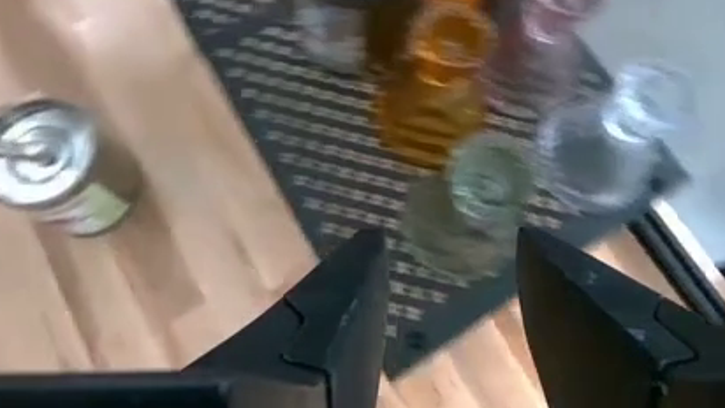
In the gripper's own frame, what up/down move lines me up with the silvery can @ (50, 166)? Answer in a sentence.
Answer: Move 3.2 inches down.
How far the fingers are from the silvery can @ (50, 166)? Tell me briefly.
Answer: About 13.8 inches.
